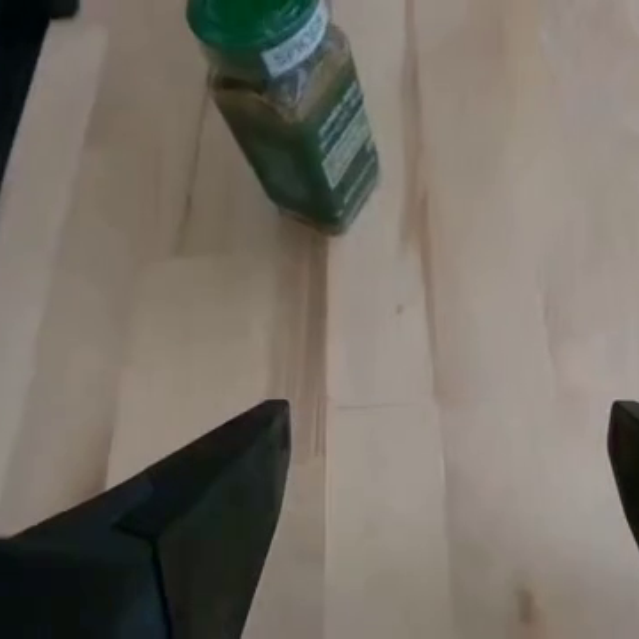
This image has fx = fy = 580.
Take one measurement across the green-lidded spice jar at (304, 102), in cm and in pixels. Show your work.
Real span ≈ 5.0 cm
Opposite edges: (231, 127), (359, 85)
Span in pixels = sqrt((359 - 231)^2 + (127 - 85)^2) = 135 px
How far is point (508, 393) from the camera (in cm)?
23.2
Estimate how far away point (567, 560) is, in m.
0.21
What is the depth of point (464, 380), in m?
0.24
